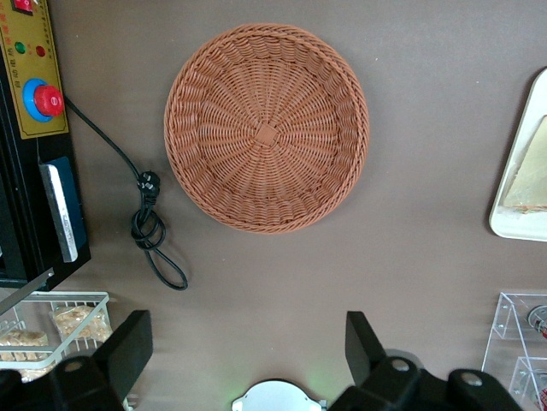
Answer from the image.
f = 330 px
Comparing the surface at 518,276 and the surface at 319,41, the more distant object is the surface at 518,276.
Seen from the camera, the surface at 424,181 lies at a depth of 533 mm.
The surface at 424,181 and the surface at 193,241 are 405 mm apart.
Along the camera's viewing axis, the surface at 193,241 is 594 mm out.
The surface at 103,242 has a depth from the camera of 605 mm.
